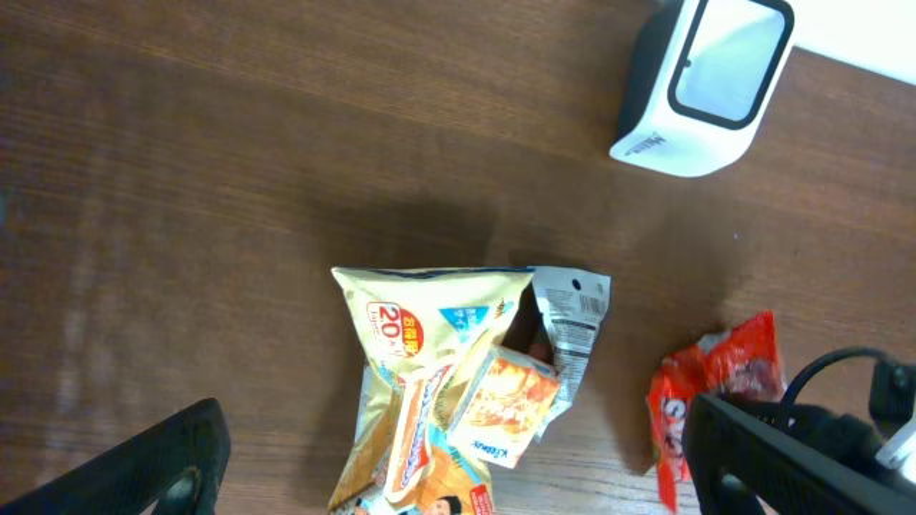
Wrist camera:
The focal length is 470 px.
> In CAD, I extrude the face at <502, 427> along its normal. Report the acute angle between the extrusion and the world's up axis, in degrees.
18
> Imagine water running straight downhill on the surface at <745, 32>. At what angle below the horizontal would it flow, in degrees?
16
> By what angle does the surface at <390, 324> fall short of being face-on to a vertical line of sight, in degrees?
7
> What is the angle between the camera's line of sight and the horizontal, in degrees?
78
